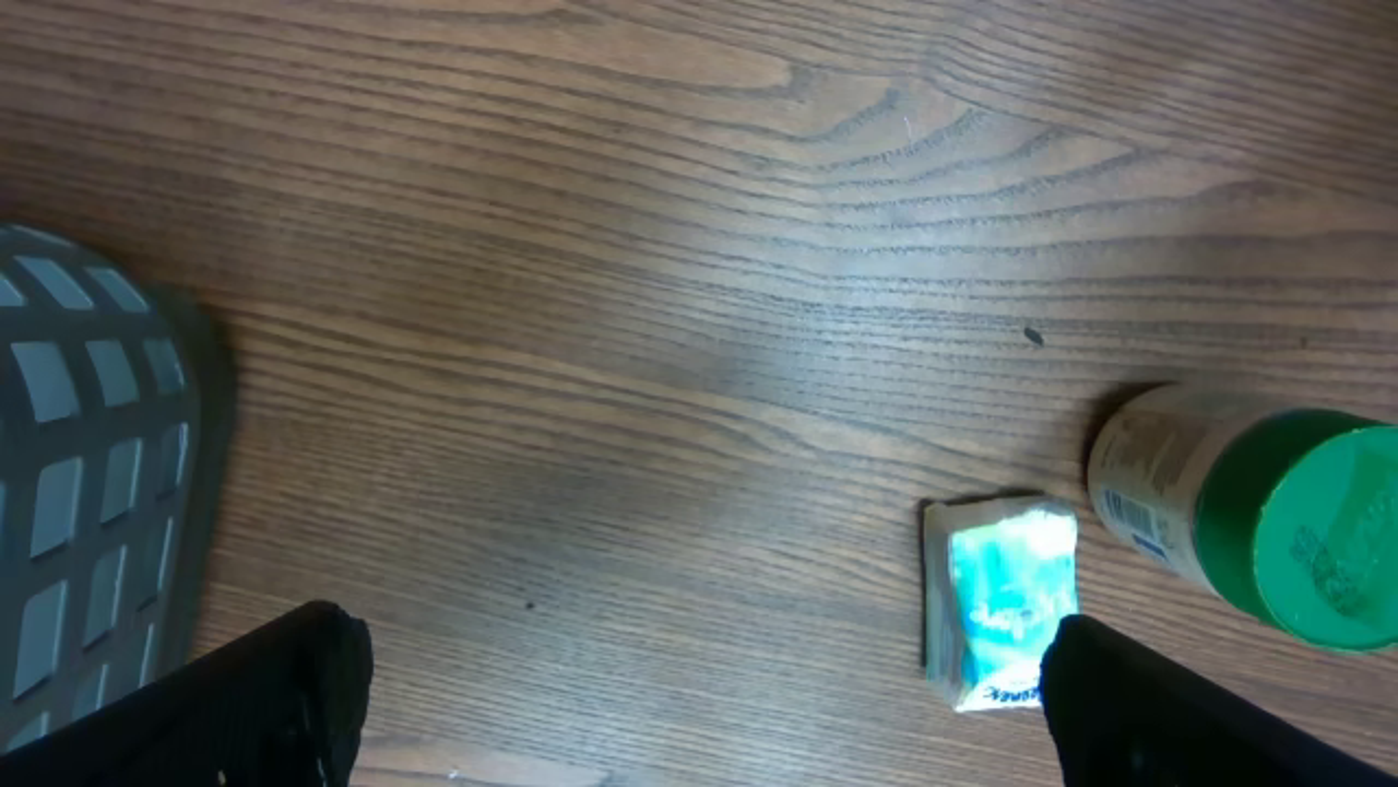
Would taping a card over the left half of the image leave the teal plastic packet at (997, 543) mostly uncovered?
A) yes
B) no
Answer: A) yes
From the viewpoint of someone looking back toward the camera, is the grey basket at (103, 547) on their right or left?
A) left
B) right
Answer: B) right
